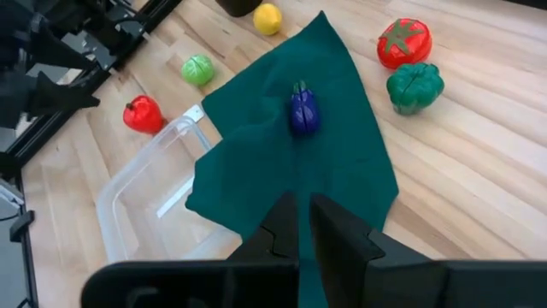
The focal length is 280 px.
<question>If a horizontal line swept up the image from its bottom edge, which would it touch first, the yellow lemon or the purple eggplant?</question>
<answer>The purple eggplant.</answer>
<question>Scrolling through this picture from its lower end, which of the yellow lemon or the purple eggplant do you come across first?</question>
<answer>The purple eggplant.</answer>
